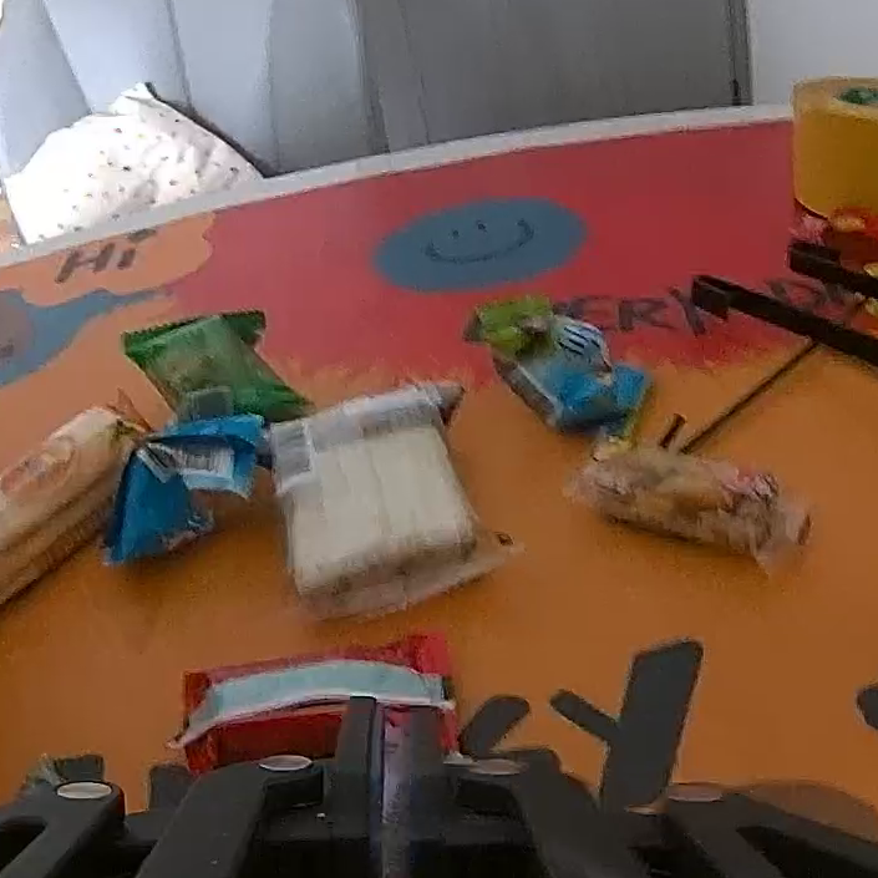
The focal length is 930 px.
(1) Moving a pointer rightward across the image, is the yellow tape roll at (871, 141) reached after the blue packet at (193, 461)?
Solution: Yes.
(2) Supposing the image were spun a quarter turn four times, would the blue packet at (193, 461) lie to the right or left of the yellow tape roll at (871, 141)?
Solution: Left.
